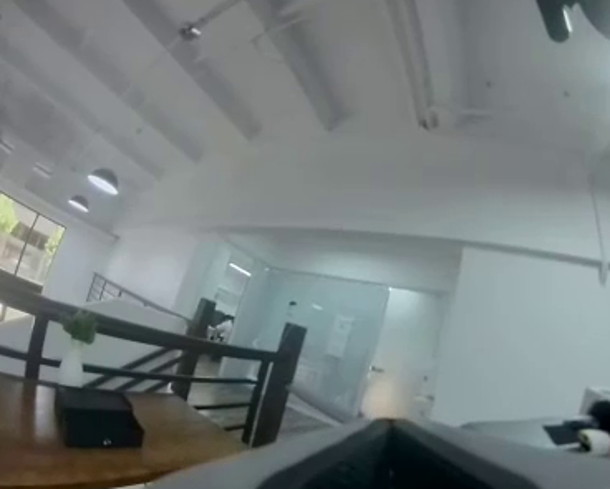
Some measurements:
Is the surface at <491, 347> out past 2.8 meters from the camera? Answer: No.
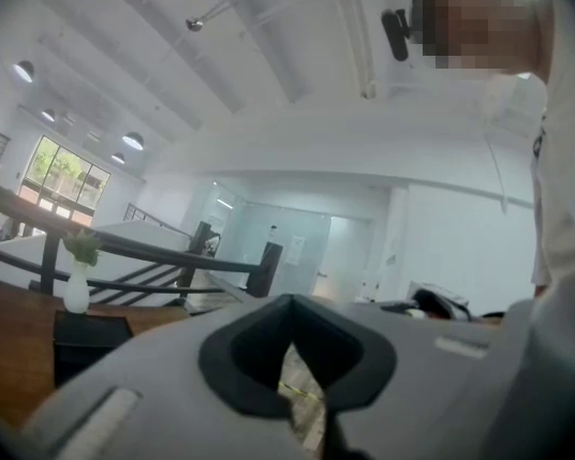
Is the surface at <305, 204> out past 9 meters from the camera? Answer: No.
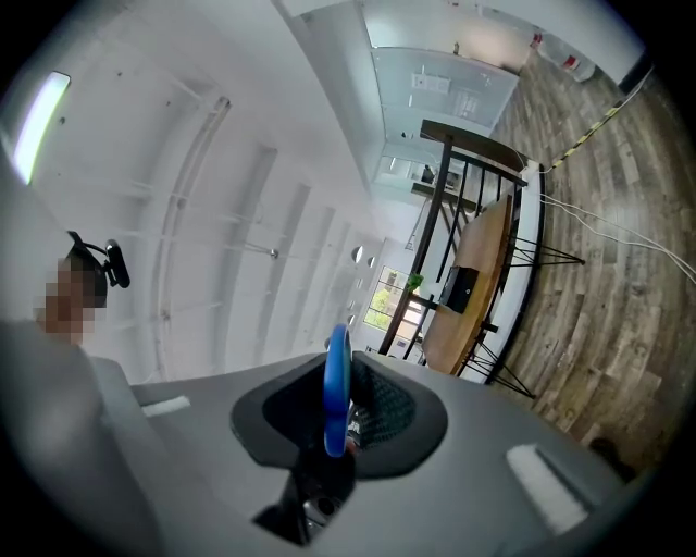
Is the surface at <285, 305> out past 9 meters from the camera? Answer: No.
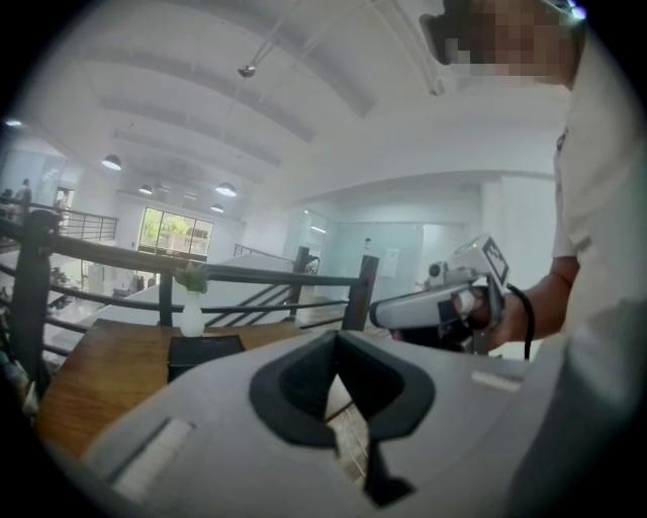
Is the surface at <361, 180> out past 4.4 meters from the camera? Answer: No.
